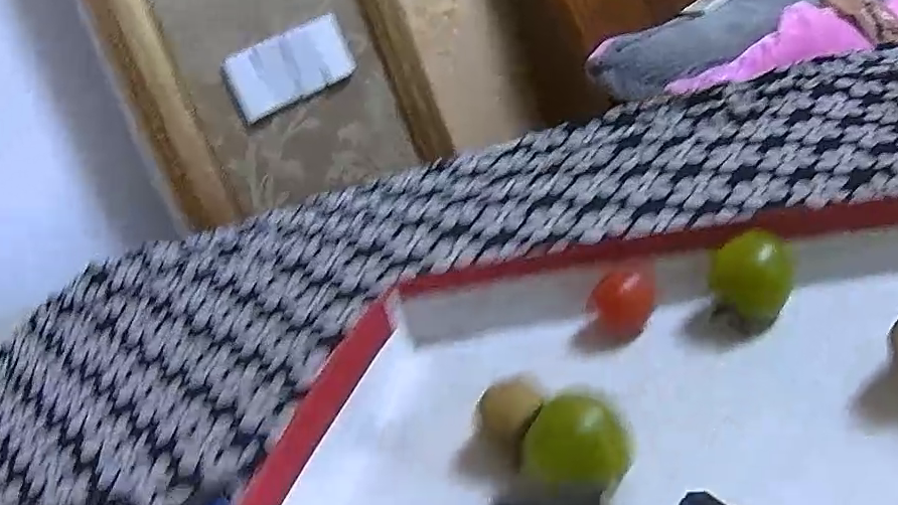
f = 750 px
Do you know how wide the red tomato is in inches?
1.0

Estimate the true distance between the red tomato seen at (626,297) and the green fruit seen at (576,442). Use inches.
3.6

